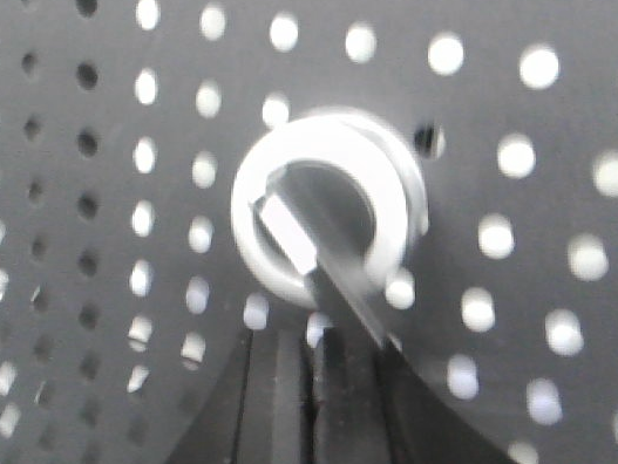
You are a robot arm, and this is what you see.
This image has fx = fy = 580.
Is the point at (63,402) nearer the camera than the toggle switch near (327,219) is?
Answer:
No
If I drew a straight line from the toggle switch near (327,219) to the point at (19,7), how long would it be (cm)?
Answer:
9.5 cm
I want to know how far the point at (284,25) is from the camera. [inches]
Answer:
4.9 in
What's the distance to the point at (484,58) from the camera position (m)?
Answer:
0.113 m
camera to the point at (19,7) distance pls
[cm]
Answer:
14.3 cm
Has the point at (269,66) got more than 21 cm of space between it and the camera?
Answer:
No
